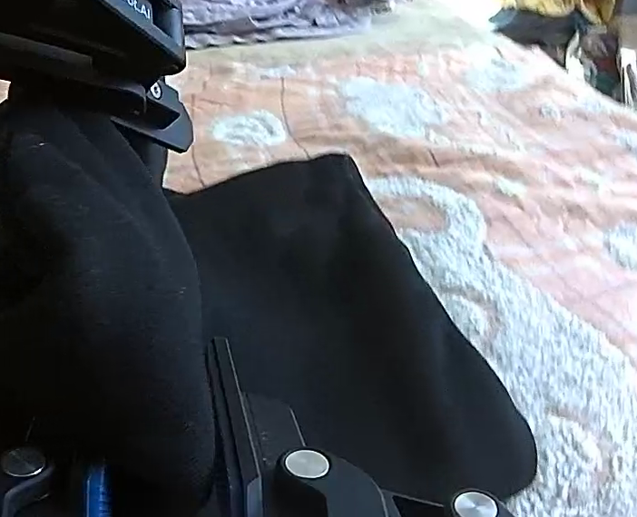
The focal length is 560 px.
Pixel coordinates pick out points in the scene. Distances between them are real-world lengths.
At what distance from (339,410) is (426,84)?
42.5cm

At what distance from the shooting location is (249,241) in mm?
256

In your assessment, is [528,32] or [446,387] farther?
[528,32]

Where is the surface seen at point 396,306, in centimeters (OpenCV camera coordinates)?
(3.2, 1.9, 21.9)

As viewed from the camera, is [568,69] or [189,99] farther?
[568,69]

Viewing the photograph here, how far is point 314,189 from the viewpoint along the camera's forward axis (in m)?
0.285

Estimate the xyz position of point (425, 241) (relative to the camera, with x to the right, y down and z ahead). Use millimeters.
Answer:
(58, -8, 298)

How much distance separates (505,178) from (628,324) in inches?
5.86

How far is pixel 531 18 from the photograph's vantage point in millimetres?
1458

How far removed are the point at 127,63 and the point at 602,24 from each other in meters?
1.749

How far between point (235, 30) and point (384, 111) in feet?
1.090

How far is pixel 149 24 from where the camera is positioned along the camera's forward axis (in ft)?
0.326

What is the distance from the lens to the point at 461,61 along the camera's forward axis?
2.005 feet

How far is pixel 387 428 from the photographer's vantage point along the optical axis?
180 mm

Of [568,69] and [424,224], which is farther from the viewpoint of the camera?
[568,69]

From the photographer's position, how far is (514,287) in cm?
26.6

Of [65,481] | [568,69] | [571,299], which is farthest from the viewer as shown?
[568,69]

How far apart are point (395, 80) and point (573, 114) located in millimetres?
184

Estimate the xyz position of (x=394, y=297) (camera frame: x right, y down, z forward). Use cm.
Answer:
(3.1, 1.6, 22.2)

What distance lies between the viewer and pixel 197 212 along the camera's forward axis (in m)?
0.278

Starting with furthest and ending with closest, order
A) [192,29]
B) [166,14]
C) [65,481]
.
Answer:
[192,29] > [166,14] > [65,481]

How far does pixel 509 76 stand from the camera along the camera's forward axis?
57.0cm

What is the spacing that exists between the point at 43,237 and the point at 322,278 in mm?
163
